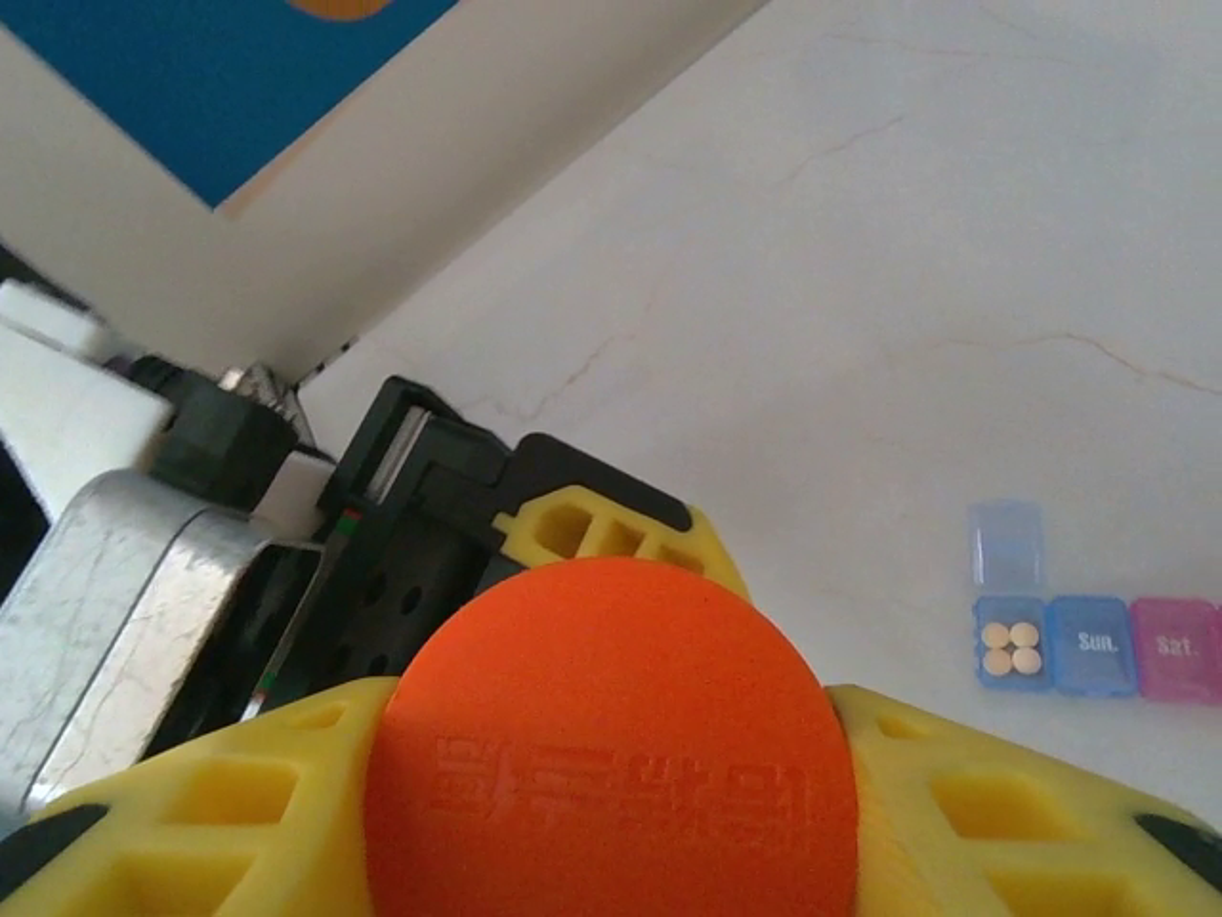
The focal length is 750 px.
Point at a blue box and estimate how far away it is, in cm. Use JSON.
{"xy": [1089, 625], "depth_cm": 30.1}
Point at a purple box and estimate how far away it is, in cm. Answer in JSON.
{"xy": [1177, 631], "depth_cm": 28.8}
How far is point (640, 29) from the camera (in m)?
0.676
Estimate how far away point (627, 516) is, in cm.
15.2
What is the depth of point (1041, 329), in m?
0.394
